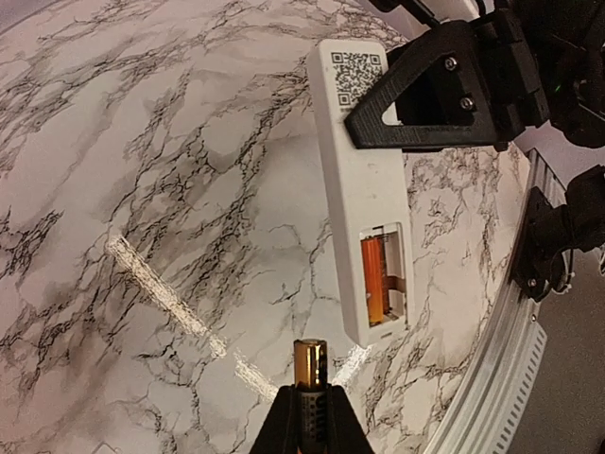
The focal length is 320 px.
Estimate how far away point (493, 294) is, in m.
0.330
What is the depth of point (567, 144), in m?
0.440
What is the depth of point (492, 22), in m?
0.118
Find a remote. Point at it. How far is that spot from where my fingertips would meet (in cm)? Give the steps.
Where the fingertips would meet: at (311, 399), depth ≈ 9.3 cm
Remote: at (354, 170), depth ≈ 13.5 cm
Forward = object depth - fingertip depth = 13.5 - 9.3 = 4.2 cm
Right of the fingertips ≈ 1.9 cm
Down from the fingertips ≈ -8.0 cm
Straight-line distance = sqrt(forward^2 + right^2 + down^2) = sqrt(4.2^2 + 1.9^2 + (-8.0)^2) = 9.2 cm
